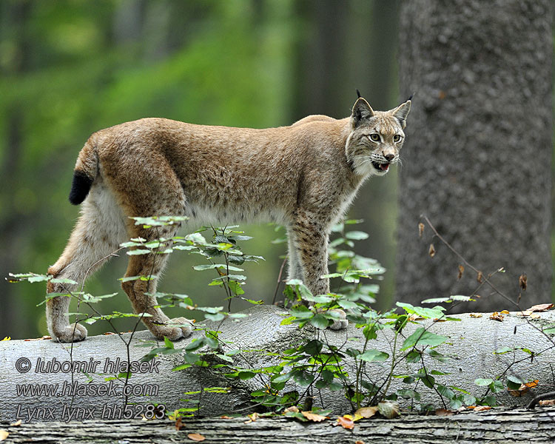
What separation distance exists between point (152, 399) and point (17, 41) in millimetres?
21264

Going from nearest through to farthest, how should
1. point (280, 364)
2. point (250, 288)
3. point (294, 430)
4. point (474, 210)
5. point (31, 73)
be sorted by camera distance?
1. point (294, 430)
2. point (280, 364)
3. point (474, 210)
4. point (31, 73)
5. point (250, 288)

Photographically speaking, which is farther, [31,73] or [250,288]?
[250,288]

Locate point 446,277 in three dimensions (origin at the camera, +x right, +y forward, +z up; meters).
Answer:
(1.70, 13.06, -0.56)

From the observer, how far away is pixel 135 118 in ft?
83.0

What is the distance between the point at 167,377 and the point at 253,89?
2116 cm

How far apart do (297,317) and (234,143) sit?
411 cm

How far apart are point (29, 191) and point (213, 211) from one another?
18.0 m

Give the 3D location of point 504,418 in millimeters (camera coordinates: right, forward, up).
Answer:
(1236, 7066, -1070)

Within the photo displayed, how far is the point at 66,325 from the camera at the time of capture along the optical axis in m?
10.1

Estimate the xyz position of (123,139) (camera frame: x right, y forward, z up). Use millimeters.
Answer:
(-1208, 10203, 649)

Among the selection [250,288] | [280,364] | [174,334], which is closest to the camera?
[280,364]

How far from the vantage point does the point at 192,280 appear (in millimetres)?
35906

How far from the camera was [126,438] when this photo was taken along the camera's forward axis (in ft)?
22.5

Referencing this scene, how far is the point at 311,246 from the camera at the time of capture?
10930 mm

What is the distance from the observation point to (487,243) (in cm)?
1286

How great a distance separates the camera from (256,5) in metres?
30.1

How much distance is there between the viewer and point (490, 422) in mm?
7035

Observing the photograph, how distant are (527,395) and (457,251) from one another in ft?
14.0

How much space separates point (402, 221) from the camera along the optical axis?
550 inches

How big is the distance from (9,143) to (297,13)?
745 centimetres

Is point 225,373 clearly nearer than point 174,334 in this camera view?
Yes

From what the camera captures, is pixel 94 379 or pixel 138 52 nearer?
pixel 94 379
